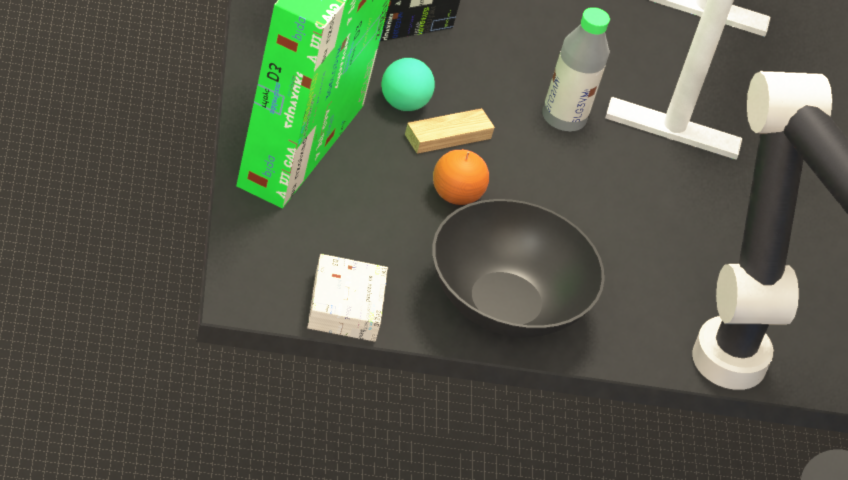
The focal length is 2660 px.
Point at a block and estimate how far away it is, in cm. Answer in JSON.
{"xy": [449, 130], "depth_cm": 301.3}
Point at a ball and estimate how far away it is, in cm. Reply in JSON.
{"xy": [408, 84], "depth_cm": 300.5}
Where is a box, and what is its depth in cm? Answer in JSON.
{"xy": [347, 297], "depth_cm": 278.4}
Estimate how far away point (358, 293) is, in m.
2.79
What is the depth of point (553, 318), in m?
2.85
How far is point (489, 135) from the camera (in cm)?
303.9
